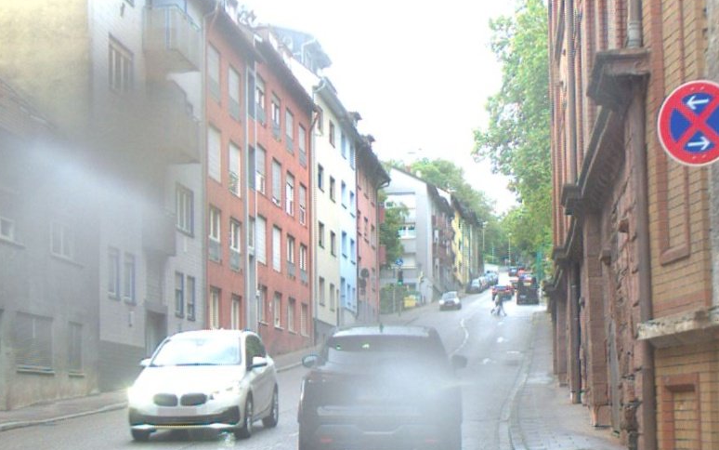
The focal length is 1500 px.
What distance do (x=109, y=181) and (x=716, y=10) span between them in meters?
28.4

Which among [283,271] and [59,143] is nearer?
[59,143]

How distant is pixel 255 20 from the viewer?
62749 millimetres

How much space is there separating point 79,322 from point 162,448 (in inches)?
681

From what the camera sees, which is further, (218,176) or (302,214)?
(302,214)

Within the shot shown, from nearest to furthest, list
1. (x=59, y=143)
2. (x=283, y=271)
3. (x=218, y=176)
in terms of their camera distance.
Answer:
(x=59, y=143)
(x=218, y=176)
(x=283, y=271)

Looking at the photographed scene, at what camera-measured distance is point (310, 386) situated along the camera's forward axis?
51.8 ft

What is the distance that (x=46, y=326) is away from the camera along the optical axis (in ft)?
114

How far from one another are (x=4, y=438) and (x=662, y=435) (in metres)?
14.0

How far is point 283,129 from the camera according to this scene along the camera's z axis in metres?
67.3

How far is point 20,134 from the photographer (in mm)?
31844

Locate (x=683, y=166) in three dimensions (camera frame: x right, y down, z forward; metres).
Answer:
(2.36, -0.40, 11.01)

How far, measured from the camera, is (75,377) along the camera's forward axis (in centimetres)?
3656

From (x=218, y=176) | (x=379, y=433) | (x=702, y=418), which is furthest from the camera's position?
(x=218, y=176)

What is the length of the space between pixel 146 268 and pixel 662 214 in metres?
31.4

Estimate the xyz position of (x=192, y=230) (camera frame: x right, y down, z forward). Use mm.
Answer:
(-5560, 169, 49920)

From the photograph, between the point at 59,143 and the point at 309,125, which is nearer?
the point at 59,143

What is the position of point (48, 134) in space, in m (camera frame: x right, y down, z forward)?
(-7.66, -2.13, 37.17)

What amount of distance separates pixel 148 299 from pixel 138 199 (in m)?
2.84

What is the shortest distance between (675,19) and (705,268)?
2635 millimetres

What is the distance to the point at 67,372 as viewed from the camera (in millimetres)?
35843

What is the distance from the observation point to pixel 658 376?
13445mm

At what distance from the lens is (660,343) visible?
43.7ft
